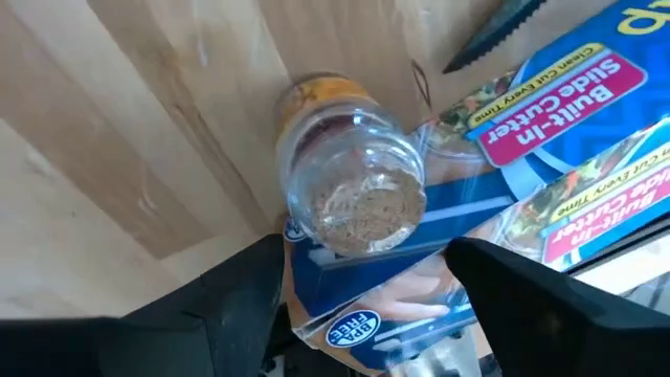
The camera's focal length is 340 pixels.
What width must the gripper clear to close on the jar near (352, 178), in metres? 0.038 metres
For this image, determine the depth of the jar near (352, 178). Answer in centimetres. 8.1 centimetres
